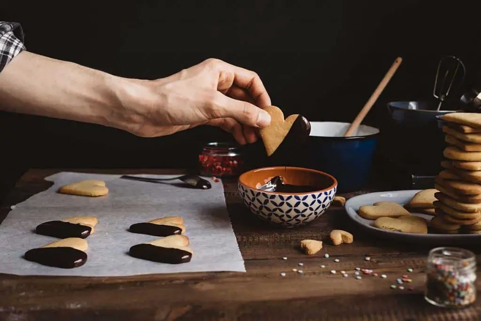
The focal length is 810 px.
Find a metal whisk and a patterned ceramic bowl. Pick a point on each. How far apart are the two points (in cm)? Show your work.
Metal whisk: pixel (447, 77), depth ≈ 129.3 cm
Patterned ceramic bowl: pixel (287, 201), depth ≈ 98.8 cm
Offset across the image ≈ 32.8 cm
Depth offset = 129.3 − 98.8 = 30.5 cm
Distance = √(offset across the image² + depth offset²) = √(32.8² + 30.5²) = 44.8 cm
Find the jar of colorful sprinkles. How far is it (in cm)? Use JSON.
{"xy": [451, 277], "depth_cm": 83.4}
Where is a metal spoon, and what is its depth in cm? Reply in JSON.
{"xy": [182, 178], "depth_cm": 121.1}
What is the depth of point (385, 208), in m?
1.040
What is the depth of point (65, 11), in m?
1.280
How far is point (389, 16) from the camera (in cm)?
130.7
